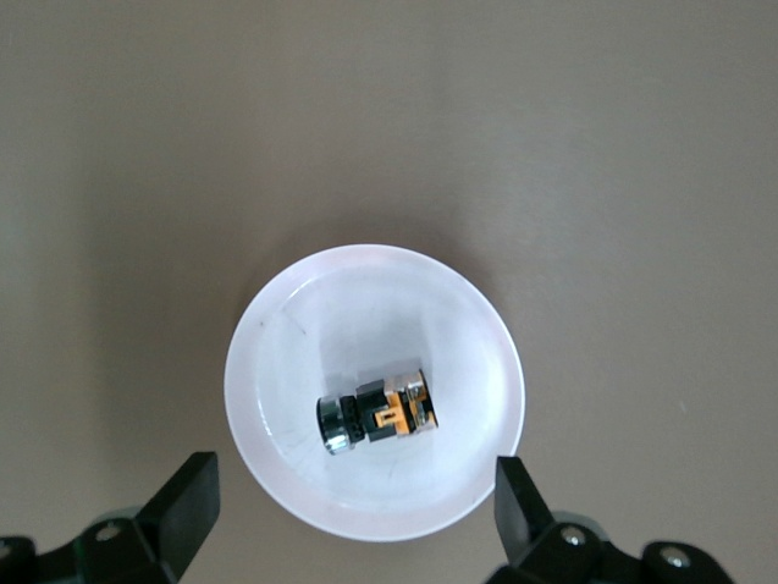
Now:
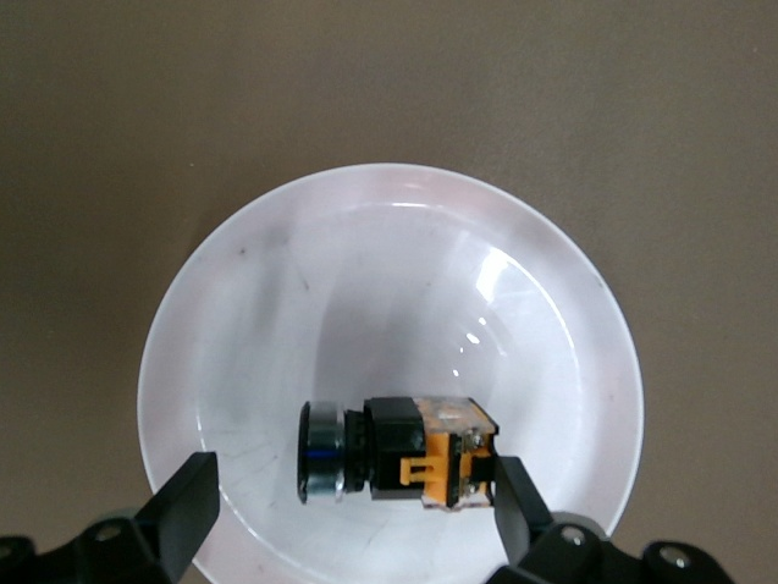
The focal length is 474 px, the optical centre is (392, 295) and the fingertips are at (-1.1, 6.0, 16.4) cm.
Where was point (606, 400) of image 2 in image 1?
[499, 345]
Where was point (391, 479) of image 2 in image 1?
[373, 426]
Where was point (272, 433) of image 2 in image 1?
[313, 424]
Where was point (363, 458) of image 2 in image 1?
[355, 420]
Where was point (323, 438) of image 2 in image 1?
[330, 416]
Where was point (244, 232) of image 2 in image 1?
[259, 313]
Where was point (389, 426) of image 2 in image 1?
[364, 398]
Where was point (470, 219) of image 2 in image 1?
[383, 264]
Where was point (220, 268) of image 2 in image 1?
[252, 337]
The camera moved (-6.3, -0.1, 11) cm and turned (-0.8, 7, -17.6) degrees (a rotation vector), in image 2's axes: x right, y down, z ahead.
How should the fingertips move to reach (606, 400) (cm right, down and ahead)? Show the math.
Same point in image 1: (499, 345)
Lens distortion: small
Corrected for the turn = (499, 345) rotated by (0.8, -7, 17.6) degrees = (422, 358)
Parallax in x = 422 - 606 = -184 px
Pixels from centre = 422 - 392 = 30 px
Depth = (focal length * move right - pixels from centre * move ahead) / parallax = (474 * (-6.3) - 30 * 11) / (-184) = (-2986.2 - 330) / (-184) = -3316.2 / (-184) = 18.0 cm
Right of the camera = (x - centre x) * depth / focal length = (606 - 392) * 18.0 / 474 = 8.1 cm
Down from the camera = (y - centre y) * depth / focal length = (400 - 295) * 18.0 / 474 = 4.0 cm
Offset = (right, down, depth) - fingertips = (8.1, 4.0, 18.0) - (-1.1, 6.0, 16.4) = (9.2, -2.0, 1.6) cm
Between the fingers? no
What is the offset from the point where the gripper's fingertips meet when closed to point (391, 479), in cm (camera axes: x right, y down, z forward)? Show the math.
Same point in image 1: (373, 426)
Lens distortion: small
Corrected for the turn = (373, 426) rotated by (0.8, -7, 17.6) degrees = (277, 400)
Parallax in x = 277 - 391 = -114 px
Pixels from centre = 277 - 392 = -115 px
Depth = (focal length * move right - pixels from centre * move ahead) / parallax = (474 * (-6.3) - (-115) * 11) / (-114) = (-2986.2 - (-1265)) / (-114) = -1721.2 / (-114) = 15.1 cm
Right of the camera = (x - centre x) * depth / focal length = (391 - 392) * 15.1 / 474 = 0.0 cm
Down from the camera = (y - centre y) * depth / focal length = (479 - 295) * 15.1 / 474 = 5.9 cm
Offset = (right, down, depth) - fingertips = (0.0, 5.9, 15.1) - (-1.1, 6.0, 16.4) = (1.1, -0.1, -1.3) cm
Between the fingers? yes
